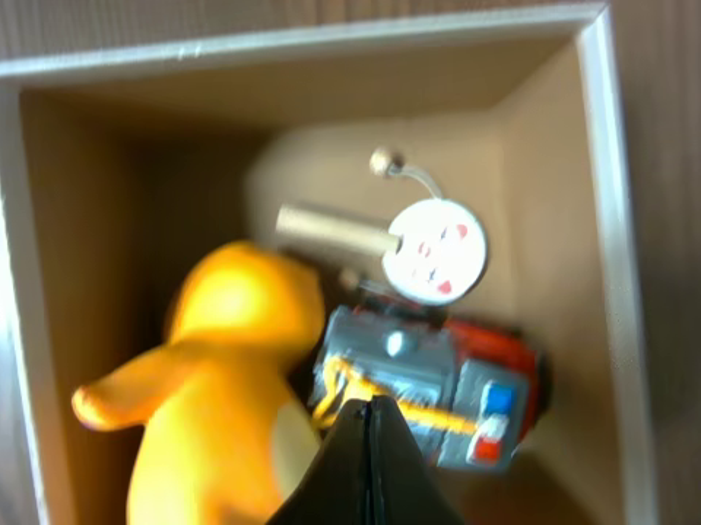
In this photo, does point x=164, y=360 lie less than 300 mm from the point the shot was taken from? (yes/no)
Yes.
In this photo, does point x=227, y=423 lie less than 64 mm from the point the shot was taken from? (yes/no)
No.
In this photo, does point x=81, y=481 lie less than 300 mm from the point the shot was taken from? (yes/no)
Yes.
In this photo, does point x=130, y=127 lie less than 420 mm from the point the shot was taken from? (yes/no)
Yes.
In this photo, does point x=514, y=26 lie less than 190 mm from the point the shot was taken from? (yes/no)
Yes.
